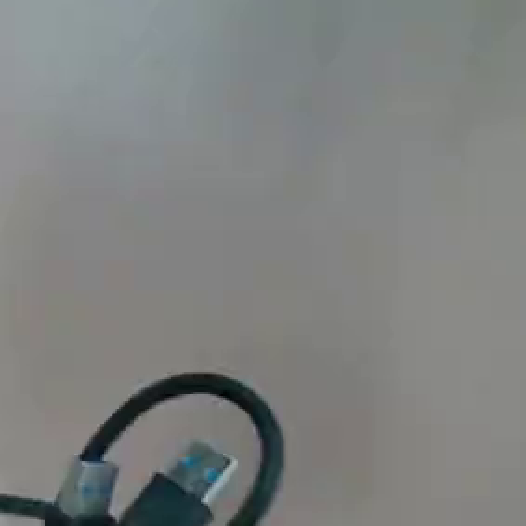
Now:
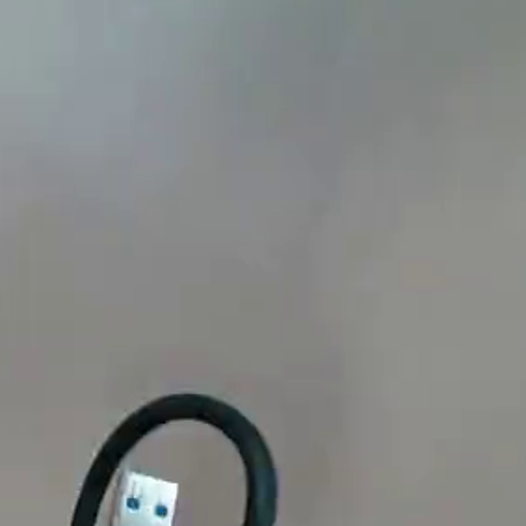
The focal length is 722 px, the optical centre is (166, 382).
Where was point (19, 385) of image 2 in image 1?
[53, 344]
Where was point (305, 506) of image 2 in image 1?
[334, 460]
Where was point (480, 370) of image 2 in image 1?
[509, 322]
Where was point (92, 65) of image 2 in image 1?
[116, 29]
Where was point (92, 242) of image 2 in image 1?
[120, 203]
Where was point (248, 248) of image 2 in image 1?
[273, 204]
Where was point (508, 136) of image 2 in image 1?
out of view
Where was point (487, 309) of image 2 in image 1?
[516, 260]
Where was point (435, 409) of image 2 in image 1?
[464, 362]
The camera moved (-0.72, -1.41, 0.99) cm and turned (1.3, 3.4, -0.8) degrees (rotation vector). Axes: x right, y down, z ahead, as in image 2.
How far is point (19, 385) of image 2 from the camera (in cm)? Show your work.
Same point in image 1: (53, 344)
Lens distortion: small
With the camera's turn undone = (53, 344) rotated by (-1.3, -3.4, 0.8) degrees = (9, 358)
Shift in y = 358 - 385 = -27 px
Pixels from centre = 358 - 382 = -24 px
Depth = (focal length · move down - pixels from centre · move ahead) / shift = (722 · (-1.41) - (-24) · 0.99) / (-27) = (-1018.02 - (-23.76)) / (-27) = -994.26 / (-27) = 36.8 cm
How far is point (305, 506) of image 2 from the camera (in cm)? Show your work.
Same point in image 1: (334, 460)
Lens distortion: small
With the camera's turn undone = (334, 460) rotated by (-1.3, -3.4, 0.8) degrees = (289, 478)
Shift in y = 478 - 506 = -28 px
Pixels from centre = 478 - 382 = 96 px
Depth = (focal length · move down - pixels from centre · move ahead) / shift = (722 · (-1.41) - 96 · 0.99) / (-28) = (-1018.02 - 95.04) / (-28) = -1113.06 / (-28) = 39.8 cm
